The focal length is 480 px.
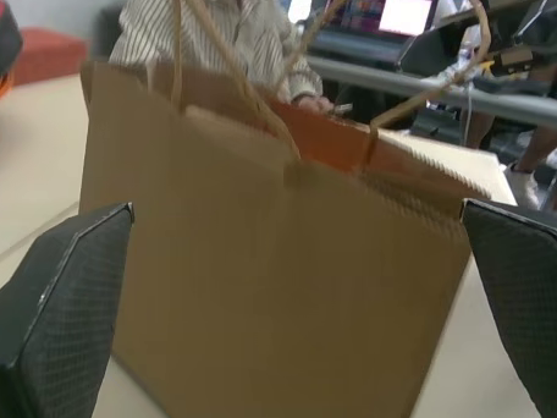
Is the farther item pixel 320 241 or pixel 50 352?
pixel 320 241

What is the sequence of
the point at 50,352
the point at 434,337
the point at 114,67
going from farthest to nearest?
the point at 114,67 → the point at 434,337 → the point at 50,352

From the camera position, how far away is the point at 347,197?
0.550 ft

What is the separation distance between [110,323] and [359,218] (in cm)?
10.4

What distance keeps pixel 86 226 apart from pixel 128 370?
0.220 meters

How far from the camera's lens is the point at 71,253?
7.0 centimetres

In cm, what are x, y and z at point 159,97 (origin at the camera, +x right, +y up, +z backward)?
(-5.4, 5.0, -21.3)

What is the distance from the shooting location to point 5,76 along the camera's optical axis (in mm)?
504

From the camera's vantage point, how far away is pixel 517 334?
0.086m

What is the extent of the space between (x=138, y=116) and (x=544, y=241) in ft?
0.608

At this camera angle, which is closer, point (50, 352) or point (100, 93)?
point (50, 352)

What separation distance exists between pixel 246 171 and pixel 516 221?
11.7 cm

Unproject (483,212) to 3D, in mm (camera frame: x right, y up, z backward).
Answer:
(40, -1, -99)

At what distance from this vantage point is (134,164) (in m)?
0.228

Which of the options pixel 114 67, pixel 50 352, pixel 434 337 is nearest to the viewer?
pixel 50 352

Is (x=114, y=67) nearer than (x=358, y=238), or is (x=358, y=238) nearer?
(x=358, y=238)

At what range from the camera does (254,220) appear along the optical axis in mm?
192

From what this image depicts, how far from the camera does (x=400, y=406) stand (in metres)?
0.177

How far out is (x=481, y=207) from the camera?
0.329ft

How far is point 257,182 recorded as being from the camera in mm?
187

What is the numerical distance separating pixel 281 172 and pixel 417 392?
89 mm

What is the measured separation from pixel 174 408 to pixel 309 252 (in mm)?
131

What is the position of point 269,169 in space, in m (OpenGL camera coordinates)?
(-0.004, 0.015, -0.183)
